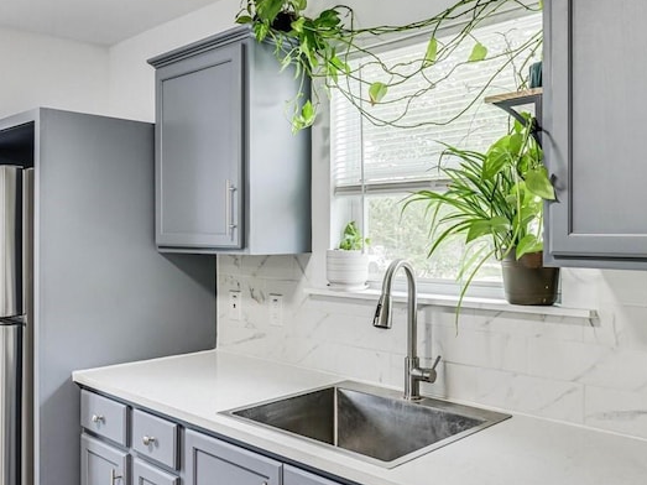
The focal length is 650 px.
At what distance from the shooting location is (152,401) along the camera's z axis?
2.05 meters

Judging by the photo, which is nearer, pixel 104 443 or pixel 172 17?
pixel 104 443

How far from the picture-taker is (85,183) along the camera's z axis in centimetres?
253

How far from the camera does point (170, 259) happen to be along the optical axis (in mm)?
2779

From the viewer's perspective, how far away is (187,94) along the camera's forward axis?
251 centimetres

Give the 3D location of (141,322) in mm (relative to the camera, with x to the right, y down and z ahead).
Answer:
(-748, 329, 2687)

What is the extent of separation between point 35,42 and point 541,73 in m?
2.81

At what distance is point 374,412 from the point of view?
2.07m

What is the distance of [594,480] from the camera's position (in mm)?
1352

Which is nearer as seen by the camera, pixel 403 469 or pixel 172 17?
pixel 403 469

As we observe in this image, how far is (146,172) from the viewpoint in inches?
107

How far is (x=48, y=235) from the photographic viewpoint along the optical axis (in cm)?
242

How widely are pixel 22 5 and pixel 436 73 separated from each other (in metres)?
2.03

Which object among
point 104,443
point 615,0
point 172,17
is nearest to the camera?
point 615,0

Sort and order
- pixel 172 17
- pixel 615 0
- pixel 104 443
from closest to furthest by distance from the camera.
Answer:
pixel 615 0 → pixel 104 443 → pixel 172 17

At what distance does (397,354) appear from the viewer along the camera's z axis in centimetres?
217

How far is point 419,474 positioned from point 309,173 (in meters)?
1.39

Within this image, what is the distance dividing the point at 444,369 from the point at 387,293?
0.37 meters

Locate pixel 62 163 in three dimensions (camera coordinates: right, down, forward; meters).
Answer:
(-0.98, -0.29, 2.46)

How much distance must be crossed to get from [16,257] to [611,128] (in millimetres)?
2127

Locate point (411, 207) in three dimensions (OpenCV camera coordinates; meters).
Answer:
(0.30, -0.12, 2.21)

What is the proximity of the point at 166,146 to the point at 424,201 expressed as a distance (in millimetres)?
1106

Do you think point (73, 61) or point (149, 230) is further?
point (73, 61)
